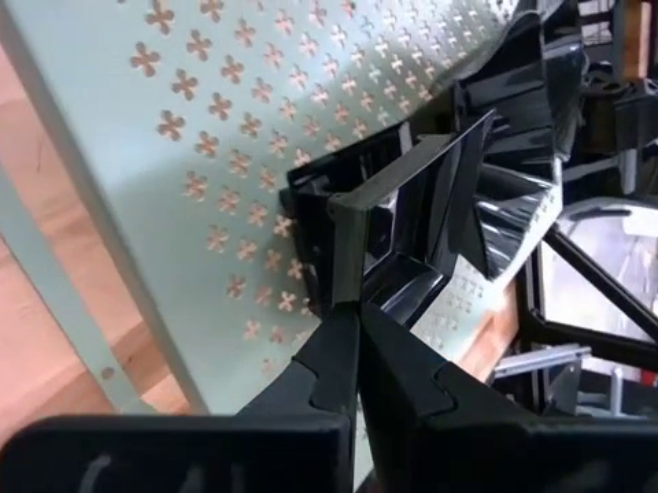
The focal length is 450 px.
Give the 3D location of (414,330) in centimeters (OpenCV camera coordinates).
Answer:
(3.8, 3.8, 20.1)

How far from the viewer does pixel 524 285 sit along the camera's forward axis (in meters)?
0.737

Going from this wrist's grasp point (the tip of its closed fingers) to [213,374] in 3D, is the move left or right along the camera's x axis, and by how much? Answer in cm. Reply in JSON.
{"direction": "left", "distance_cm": 4.0}

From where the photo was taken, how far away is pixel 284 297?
14.1 cm

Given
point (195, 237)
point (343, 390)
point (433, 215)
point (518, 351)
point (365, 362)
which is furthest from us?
point (518, 351)

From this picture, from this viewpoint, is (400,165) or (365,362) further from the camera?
(400,165)

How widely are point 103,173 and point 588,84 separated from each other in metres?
0.612

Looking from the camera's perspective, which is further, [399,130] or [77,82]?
[399,130]

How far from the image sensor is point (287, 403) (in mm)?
60

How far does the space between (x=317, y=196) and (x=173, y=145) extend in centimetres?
4.5

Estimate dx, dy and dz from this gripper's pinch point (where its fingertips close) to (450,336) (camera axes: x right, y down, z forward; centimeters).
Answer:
(5.5, 2.6, 12.1)

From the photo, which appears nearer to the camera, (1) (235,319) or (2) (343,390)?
(2) (343,390)

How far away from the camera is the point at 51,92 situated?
0.286ft

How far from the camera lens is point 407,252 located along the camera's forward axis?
133 mm

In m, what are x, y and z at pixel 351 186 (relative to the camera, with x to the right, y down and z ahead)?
(0.007, -0.019, 0.145)

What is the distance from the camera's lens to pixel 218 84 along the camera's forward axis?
113 millimetres

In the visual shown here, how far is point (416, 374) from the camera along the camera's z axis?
70 millimetres

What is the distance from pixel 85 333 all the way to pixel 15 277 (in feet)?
0.151

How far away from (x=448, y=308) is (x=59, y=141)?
184 mm

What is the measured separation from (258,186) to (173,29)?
45 mm

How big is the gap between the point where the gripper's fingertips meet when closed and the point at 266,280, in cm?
3.8

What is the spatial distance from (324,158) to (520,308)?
0.705m

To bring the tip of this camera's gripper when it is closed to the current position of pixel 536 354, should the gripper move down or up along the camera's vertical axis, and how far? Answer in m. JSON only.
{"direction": "down", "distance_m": 0.151}

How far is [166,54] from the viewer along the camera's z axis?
10.1 cm

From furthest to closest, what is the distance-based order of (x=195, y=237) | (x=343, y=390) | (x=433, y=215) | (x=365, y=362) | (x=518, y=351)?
(x=518, y=351)
(x=433, y=215)
(x=195, y=237)
(x=365, y=362)
(x=343, y=390)

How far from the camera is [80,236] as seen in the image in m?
0.230

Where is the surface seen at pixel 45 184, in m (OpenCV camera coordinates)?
(-0.140, -0.031, 0.216)
